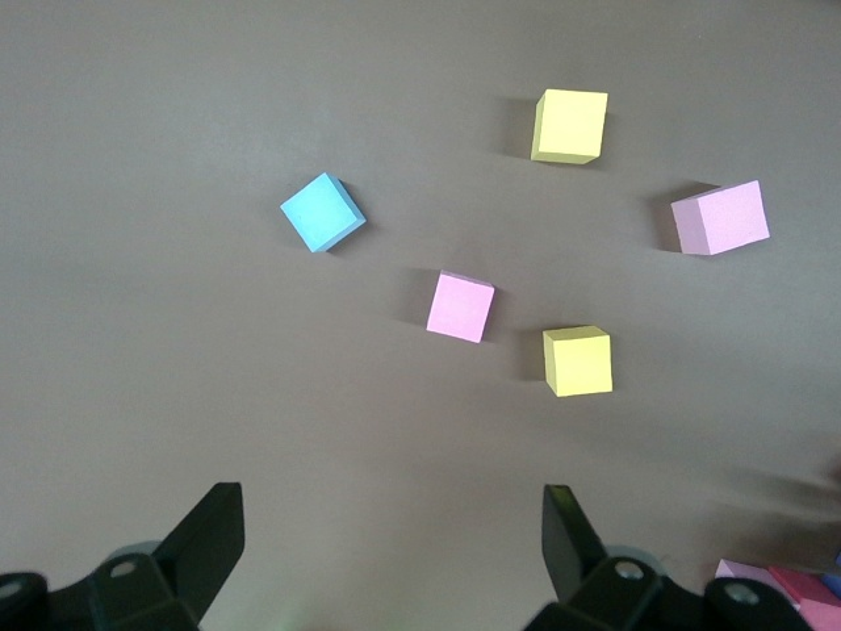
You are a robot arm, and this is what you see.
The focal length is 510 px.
lateral correction for the light blue block located at x=322, y=210 ... left
the pink block located at x=463, y=299 forward separation from fingertips along the gripper's axis (centimetres) ... 38
the pink block located at x=463, y=299 sideways correction (centimetres; positive means right) ... 5
end effector approach offset of the light blue block located at x=322, y=210 (centimetres) ... 38
